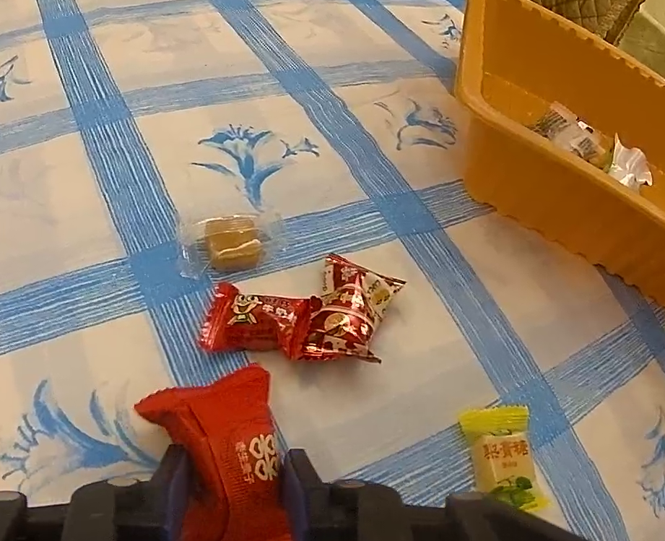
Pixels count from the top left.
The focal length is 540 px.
which nearer the spot at pixel x=30, y=65 or the red packet @ x=232, y=472: red packet @ x=232, y=472
true distance the red packet @ x=232, y=472 to the spot at pixel x=30, y=65 (mm): 275
measured depth of the spot at pixel x=214, y=127 (mm): 270
the spot at pixel x=572, y=67 camera distance (mm): 368
closer to camera (the spot at pixel x=82, y=210 vs the spot at pixel x=232, y=392): spot at pixel x=232, y=392
